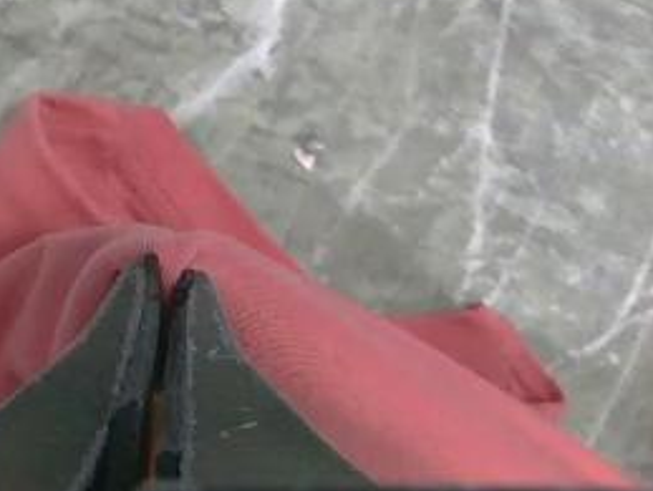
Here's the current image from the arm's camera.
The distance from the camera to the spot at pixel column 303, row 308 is 16 cm.
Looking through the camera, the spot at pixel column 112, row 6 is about 30 cm away.
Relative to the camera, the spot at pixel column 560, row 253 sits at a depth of 44 cm.
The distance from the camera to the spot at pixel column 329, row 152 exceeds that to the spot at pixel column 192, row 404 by 26 cm.
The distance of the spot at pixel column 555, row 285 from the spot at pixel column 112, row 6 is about 24 cm.
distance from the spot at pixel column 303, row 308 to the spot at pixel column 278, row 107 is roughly 19 cm
